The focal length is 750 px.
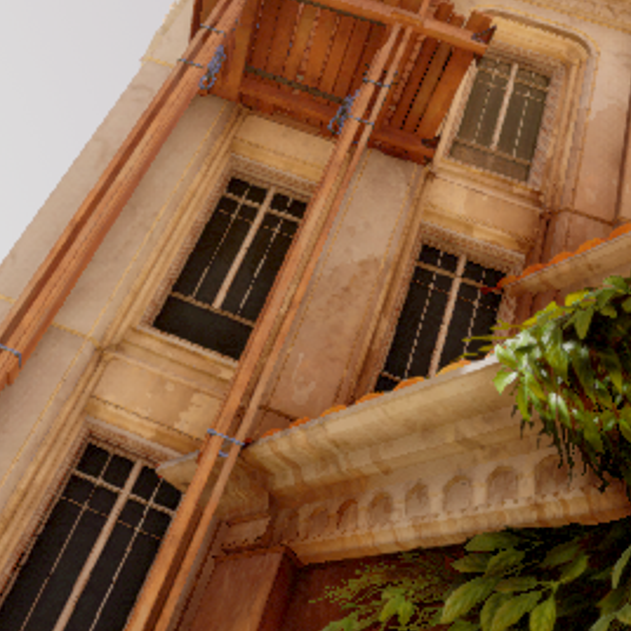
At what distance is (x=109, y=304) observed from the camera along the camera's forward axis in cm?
683

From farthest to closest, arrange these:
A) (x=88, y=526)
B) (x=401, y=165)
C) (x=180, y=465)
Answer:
(x=401, y=165)
(x=88, y=526)
(x=180, y=465)

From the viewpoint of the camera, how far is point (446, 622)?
3507mm

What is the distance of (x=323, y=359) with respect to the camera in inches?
279

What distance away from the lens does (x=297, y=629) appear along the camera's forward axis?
166 inches

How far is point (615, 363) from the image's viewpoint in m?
3.18

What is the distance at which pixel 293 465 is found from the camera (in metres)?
4.66

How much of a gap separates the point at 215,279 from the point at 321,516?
391cm

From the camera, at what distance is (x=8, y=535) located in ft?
17.5

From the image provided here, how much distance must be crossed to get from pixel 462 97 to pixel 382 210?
9.19ft

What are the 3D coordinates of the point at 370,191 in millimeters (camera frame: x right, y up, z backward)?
(491, 1264, -8658)

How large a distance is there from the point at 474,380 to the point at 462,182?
5.93 metres

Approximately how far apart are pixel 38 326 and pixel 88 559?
2161 millimetres

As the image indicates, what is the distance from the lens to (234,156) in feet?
29.2

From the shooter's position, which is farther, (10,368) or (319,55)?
(319,55)

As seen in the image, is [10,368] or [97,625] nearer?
[10,368]

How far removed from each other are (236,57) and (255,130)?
3.00 ft

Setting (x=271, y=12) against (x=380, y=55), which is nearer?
(x=380, y=55)

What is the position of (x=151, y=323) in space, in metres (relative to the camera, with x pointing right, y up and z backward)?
(-1.63, -0.09, -7.34)

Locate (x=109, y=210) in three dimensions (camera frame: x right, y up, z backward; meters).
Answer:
(-1.53, 0.76, -5.49)

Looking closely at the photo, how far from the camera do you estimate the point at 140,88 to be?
8.65 metres

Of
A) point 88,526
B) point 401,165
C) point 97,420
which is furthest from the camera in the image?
point 401,165

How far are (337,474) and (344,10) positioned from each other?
505 cm
